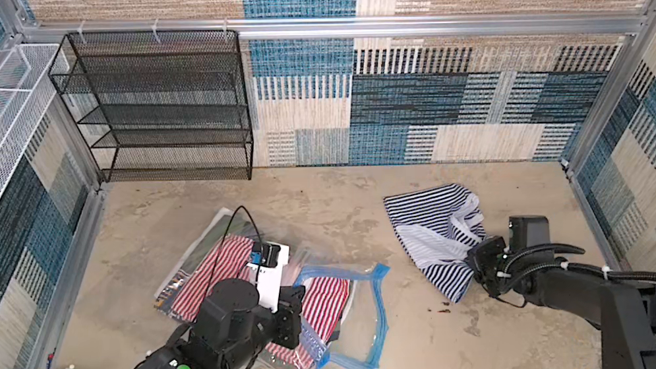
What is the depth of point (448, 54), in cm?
104.0
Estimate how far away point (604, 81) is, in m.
1.082
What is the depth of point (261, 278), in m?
0.664
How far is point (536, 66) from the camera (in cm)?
106.4
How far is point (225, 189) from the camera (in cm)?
119.7
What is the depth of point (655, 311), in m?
0.557
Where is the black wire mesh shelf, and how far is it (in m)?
(140, 99), 1.102 m
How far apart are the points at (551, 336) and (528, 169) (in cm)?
46.2
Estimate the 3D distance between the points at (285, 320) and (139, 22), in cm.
65.1
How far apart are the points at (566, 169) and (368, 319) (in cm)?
68.4
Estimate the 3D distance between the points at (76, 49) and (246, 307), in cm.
68.7
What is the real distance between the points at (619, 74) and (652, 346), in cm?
74.4
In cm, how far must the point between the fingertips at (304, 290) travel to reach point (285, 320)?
10.5
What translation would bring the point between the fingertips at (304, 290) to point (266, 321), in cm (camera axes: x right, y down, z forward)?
-4.9, 2.5, -11.1
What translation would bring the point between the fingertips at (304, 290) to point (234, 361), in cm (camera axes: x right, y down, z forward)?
-8.2, 6.2, -16.6
